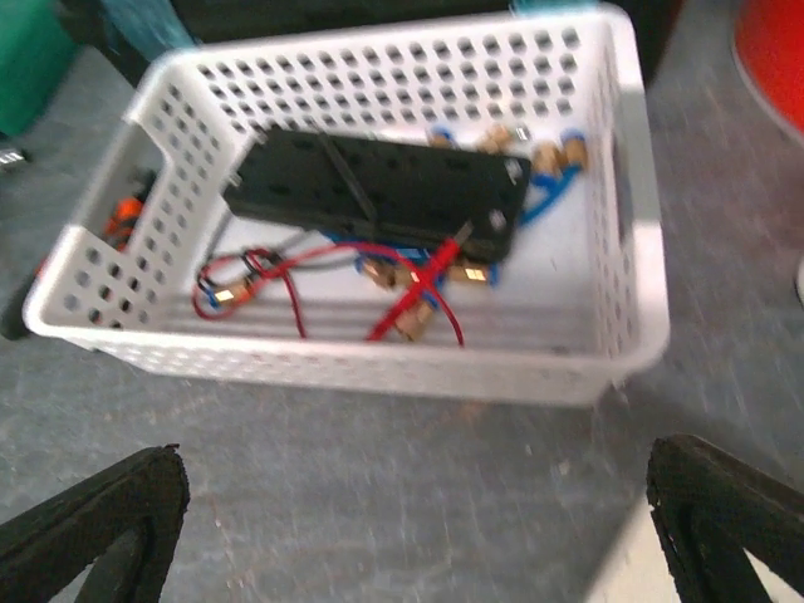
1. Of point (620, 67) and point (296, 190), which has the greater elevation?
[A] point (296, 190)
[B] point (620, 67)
B
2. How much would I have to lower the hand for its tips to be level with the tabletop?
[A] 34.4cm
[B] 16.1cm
B
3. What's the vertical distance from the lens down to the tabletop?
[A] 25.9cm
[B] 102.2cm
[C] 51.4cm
A
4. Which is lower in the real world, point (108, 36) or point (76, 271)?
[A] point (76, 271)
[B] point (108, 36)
A
